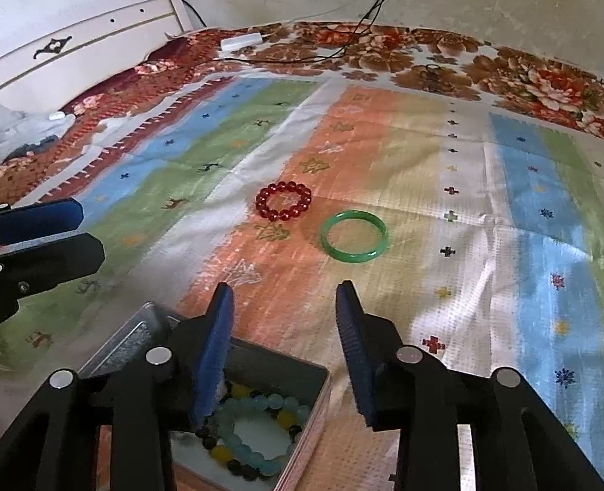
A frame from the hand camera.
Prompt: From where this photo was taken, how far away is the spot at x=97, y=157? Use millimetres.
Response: 525 millimetres

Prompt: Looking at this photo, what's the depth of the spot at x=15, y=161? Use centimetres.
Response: 50.4 centimetres

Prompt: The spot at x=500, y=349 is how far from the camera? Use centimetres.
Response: 24.4 centimetres

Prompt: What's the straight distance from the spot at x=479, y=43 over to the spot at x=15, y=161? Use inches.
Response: 49.0 inches

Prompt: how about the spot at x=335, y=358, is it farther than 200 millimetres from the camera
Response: yes

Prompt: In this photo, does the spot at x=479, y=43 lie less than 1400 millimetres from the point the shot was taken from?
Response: yes

